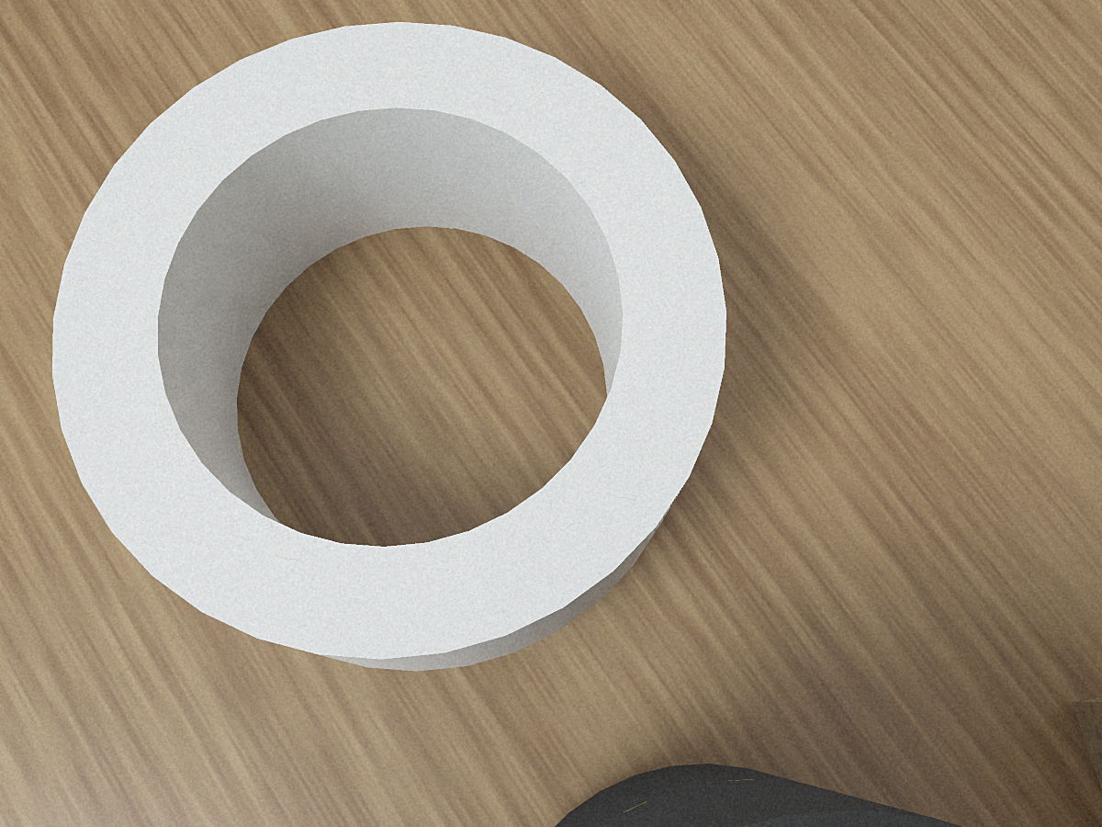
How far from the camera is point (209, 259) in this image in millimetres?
197

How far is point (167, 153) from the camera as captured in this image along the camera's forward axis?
7.40 inches

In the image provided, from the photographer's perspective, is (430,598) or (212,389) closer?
(430,598)

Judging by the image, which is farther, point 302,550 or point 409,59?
point 409,59

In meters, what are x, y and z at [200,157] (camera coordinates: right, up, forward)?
(-0.060, 0.044, 0.188)

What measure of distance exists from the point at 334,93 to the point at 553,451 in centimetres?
8.1

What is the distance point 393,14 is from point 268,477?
109mm

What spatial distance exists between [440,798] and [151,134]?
0.13 m

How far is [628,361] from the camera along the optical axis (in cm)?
17.9

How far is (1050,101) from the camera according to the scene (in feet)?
0.81

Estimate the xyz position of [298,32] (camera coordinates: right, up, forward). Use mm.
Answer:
(-57, 86, 249)

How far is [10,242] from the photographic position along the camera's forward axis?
23.5 cm

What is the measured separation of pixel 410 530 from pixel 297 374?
0.04 meters

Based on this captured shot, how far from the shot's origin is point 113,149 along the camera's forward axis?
0.24 m

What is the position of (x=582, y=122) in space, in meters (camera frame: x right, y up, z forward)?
(0.005, 0.050, 0.190)

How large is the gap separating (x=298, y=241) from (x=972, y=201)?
0.14 metres

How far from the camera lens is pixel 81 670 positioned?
21.2 centimetres

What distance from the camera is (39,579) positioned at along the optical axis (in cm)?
21.7

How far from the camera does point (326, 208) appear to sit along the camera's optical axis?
0.715 ft
